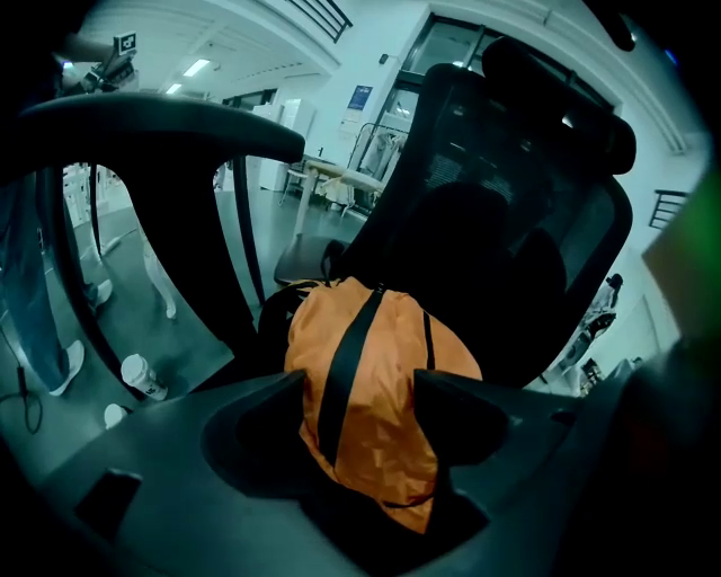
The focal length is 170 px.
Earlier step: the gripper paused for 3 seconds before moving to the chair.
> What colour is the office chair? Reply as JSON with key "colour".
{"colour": "black"}
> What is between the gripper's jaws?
A soft fabric bag is between the gripper's jaws.
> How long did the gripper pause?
The gripper paused for 3 seconds.
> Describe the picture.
A wide-angle view shows a gripper at an orange and black bag on a black office chair, in a bright room with people and a table in the background.
> Point 272,186 is further than point 363,144 by how much (metres)? Digits only.
0.44
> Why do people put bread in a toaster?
People put bread in a toaster to make it warm, brown and crisp.
> How far does point 335,163 lie from the point of view of this shot (metres)? Digits only.
2.45
> For this image, determine the depth of the chair seen at 507,225. Use metres. Digits only.
0.21
